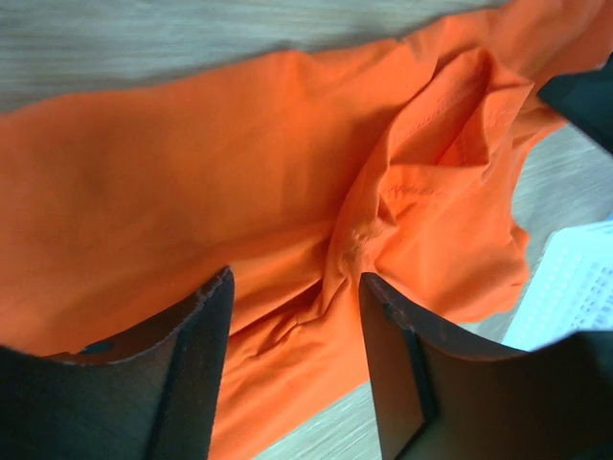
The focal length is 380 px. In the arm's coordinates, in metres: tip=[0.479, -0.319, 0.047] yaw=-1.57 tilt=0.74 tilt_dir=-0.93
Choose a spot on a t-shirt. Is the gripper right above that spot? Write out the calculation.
T-shirt: at (303, 172)
Spot straight below the gripper: (277, 261)
Offset right in the picture ≈ 0.015 m
Offset up in the picture ≈ 0.036 m
Picture right, in the arm's axes = (cos(yaw), sin(yaw)) = (cos(-1.57), sin(-1.57)) = (0.001, -1.000)
Picture up, in the arm's axes = (-sin(yaw), cos(yaw)) = (1.000, 0.001)
Move = offset right * picture right + offset up * picture up = 0.015 * (0.001, -1.000) + 0.036 * (1.000, 0.001) = (0.036, -0.015) m
Target = tip + move = (0.479, -0.319) + (0.036, -0.015) = (0.515, -0.334) m
Distance to move = sqrt(0.036^2 + (-0.015)^2) = 0.039 m
Lined up (within 0.02 m)? 0.039 >= 0.02, so no
